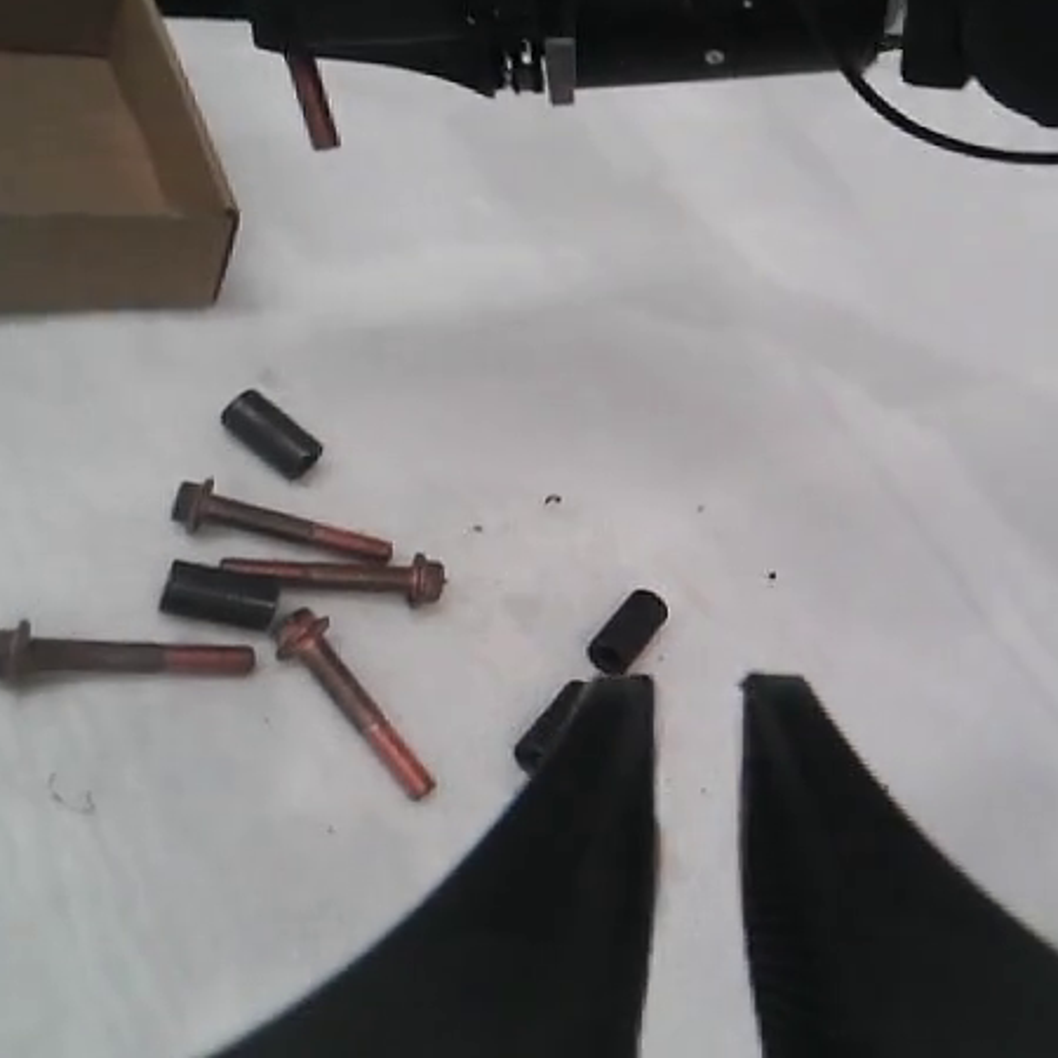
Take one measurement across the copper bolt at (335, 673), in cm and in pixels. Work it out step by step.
Real span ≈ 7.0 cm
Edge pixels: (285, 619), (429, 774)
Span in the image = sqrt((429 - 285)^2 + (774 - 619)^2) = 212 px
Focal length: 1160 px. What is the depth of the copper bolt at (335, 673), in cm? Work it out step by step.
Distance = focal length * real span / span in the image = 1160 * 7.0 / 212 = 38.3 cm
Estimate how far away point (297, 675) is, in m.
0.389
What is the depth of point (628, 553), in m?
0.486
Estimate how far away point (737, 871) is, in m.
0.419
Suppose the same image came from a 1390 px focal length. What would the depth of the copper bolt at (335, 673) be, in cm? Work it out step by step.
Distance = focal length * real span / span in the image = 1390 * 7.0 / 212 = 45.9 cm
